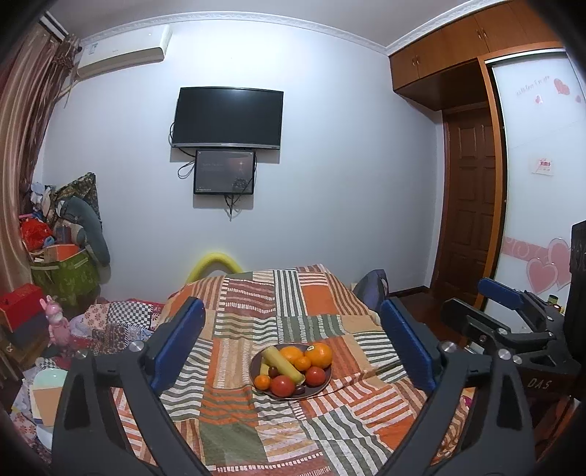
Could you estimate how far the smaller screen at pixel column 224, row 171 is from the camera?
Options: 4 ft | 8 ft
4 ft
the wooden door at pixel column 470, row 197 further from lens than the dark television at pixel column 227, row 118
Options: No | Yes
Yes
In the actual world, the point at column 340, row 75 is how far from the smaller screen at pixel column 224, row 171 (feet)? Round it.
4 ft
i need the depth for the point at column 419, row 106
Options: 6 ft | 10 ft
6 ft
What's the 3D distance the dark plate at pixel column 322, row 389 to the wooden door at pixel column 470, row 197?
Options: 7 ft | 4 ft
7 ft
